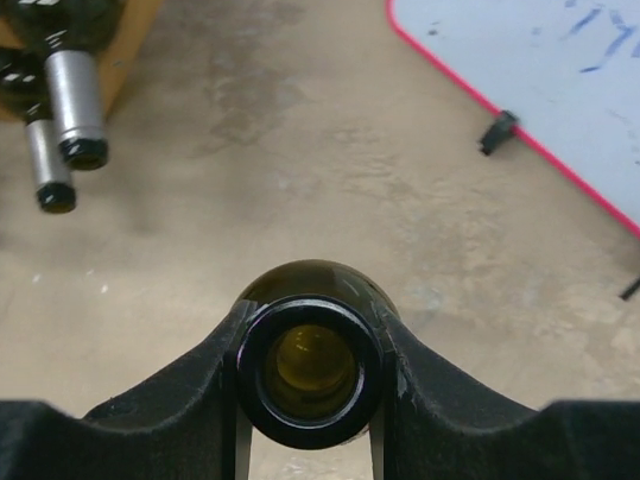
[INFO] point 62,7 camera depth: 319 millimeters
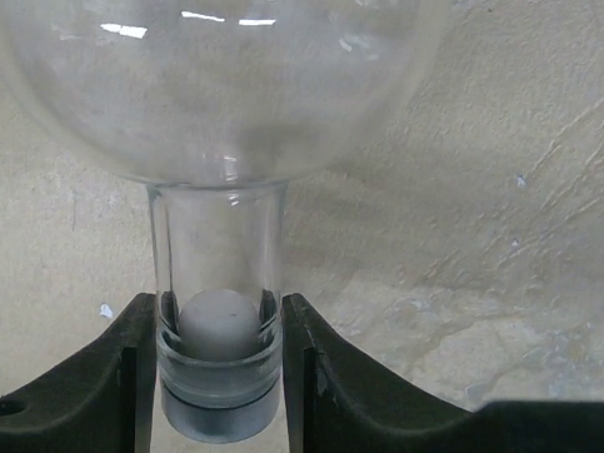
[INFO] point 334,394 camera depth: 81 millimeters
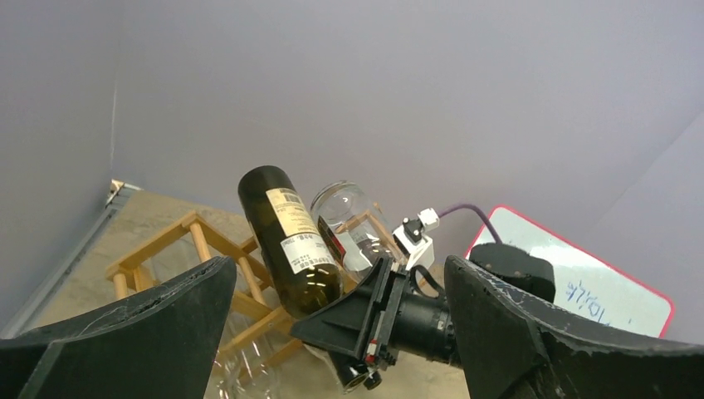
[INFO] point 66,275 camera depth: 579 millimeters
